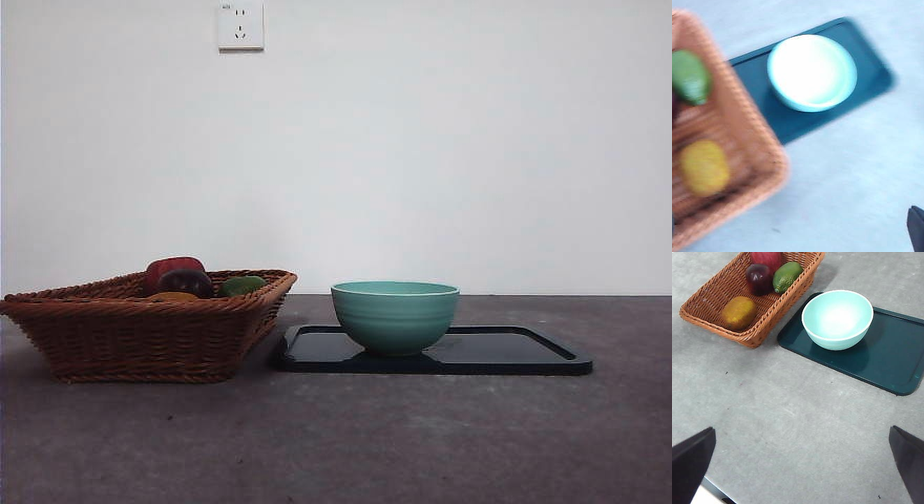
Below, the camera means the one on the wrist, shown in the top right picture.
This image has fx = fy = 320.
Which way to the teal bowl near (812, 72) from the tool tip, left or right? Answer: Right
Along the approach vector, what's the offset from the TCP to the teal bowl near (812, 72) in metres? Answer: 0.407 m
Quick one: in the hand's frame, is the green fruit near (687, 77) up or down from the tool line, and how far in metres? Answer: Up by 0.005 m
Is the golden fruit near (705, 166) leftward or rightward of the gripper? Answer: Left
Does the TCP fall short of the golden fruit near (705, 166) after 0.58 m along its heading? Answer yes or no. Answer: No
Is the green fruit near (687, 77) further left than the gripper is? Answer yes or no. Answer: Yes
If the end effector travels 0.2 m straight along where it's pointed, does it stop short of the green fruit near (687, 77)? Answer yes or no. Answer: Yes
